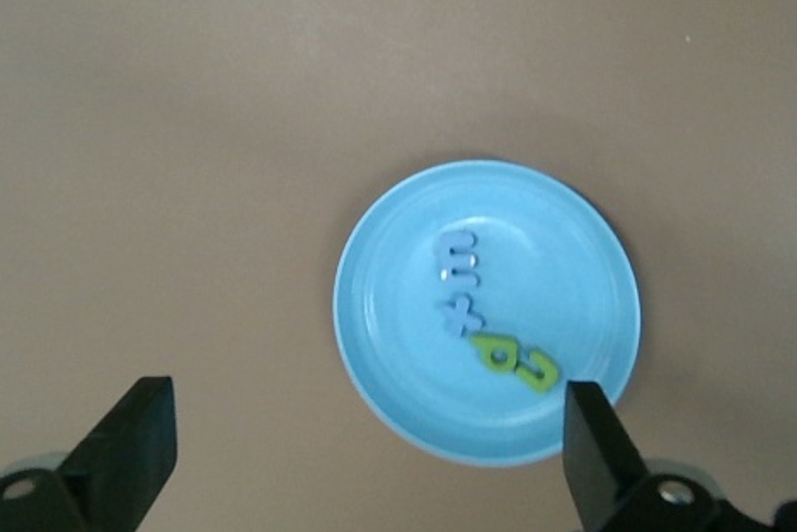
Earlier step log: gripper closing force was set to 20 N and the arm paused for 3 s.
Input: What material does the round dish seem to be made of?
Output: The dish seems to be made of plastic.
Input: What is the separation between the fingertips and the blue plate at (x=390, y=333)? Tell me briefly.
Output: 30 cm, roughly.
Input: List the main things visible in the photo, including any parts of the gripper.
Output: Blue plate, four toy letters, two black gripper fingers
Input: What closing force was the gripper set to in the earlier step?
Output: The gripper's closing force was set to 20 N.
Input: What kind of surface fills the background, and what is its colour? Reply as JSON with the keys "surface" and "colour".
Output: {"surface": "plain, smooth flat surface", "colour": "brownish beige"}
